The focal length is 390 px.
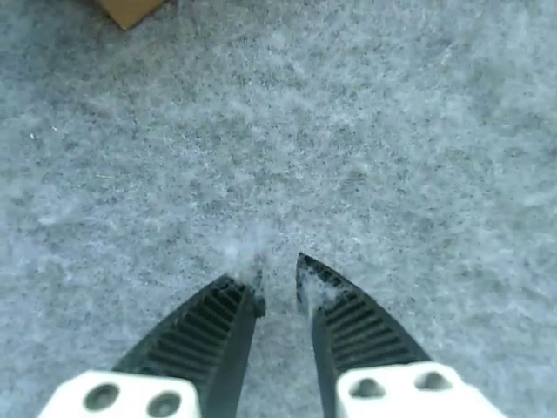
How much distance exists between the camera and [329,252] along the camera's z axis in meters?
0.13

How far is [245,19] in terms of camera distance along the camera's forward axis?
0.464ft

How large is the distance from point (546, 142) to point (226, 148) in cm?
10.9

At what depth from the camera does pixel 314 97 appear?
0.14m

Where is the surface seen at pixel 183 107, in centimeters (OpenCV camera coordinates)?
(-3.4, -3.6, 14.0)

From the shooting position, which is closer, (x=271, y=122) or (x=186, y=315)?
(x=186, y=315)

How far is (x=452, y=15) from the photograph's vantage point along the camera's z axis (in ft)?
0.45

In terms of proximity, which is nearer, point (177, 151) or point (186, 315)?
point (186, 315)

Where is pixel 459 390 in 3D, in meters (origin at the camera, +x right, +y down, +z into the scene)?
(0.035, 0.035, 0.075)

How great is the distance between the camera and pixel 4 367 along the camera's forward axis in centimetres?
13.6

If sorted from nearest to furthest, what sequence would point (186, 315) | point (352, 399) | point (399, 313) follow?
point (352, 399) < point (186, 315) < point (399, 313)

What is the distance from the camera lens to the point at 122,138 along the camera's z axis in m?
0.14

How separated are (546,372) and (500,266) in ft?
0.12

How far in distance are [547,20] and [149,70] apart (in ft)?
0.47

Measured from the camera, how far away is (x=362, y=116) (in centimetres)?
13.7

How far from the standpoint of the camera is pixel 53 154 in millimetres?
141

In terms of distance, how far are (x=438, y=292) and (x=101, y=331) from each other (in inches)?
4.54

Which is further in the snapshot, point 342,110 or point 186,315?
point 342,110

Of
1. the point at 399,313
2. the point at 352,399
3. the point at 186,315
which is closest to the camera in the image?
the point at 352,399

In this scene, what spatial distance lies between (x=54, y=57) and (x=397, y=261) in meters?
0.14

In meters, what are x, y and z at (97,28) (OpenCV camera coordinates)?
(-0.066, -0.066, 0.144)

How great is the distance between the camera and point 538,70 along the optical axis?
0.14 metres

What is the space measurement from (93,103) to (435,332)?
0.14 m
